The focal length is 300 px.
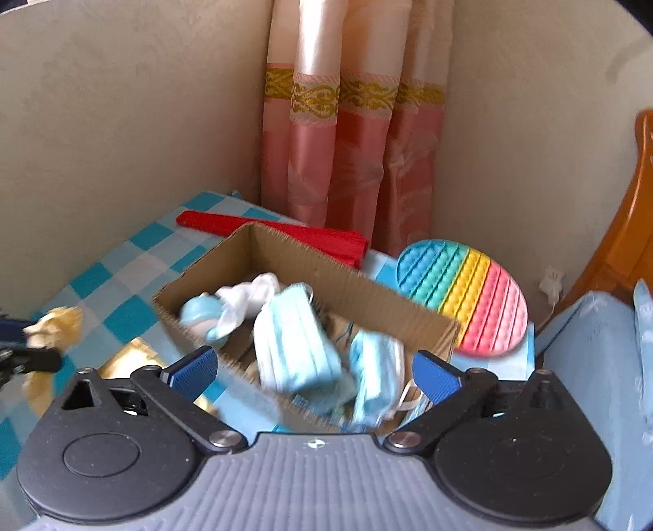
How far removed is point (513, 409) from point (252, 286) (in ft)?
0.816

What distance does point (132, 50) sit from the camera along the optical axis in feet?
0.794

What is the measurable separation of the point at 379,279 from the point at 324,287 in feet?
0.347

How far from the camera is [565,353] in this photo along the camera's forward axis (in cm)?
65.2

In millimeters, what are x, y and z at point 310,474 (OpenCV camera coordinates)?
(-1, 35, 48)

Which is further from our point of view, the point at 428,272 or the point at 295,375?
the point at 428,272

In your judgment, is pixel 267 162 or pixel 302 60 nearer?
pixel 302 60

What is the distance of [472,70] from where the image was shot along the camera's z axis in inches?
25.93

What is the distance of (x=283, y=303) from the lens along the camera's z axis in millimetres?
257

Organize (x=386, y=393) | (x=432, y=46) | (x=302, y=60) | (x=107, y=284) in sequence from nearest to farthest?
(x=386, y=393), (x=107, y=284), (x=302, y=60), (x=432, y=46)

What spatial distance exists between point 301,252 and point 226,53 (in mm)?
377

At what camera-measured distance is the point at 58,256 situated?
28.5 cm

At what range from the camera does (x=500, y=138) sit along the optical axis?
0.743m

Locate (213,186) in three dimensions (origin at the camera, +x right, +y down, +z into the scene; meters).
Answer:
(-0.191, -0.173, 0.517)

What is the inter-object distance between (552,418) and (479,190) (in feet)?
3.324

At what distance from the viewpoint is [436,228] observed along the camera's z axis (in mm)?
1043

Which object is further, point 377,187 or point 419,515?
point 377,187

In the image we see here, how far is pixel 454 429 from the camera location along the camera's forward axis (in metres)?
0.056

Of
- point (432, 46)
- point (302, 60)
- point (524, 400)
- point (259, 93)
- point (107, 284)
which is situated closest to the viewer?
point (524, 400)

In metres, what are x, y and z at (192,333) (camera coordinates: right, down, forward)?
(-0.094, 0.039, 0.212)

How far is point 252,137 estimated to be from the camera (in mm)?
548

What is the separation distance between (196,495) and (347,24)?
546 mm

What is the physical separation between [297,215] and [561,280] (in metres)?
1.003
